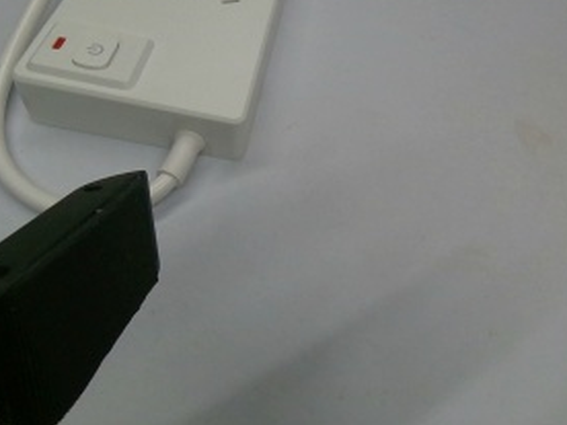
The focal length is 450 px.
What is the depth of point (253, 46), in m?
0.19
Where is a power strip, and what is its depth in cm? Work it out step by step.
Position in the image: (140, 68)
Endpoints: (56, 9), (267, 49)
Size in the image = sqrt((267 - 56)**2 + (49 - 9)**2) = 215 px
Actual size ~ 8.6 cm
Depth = focal length * actual size / size in the image = 450 * 8.6 / 215 = 18.0 cm
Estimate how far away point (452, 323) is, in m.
0.17
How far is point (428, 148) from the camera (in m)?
0.21
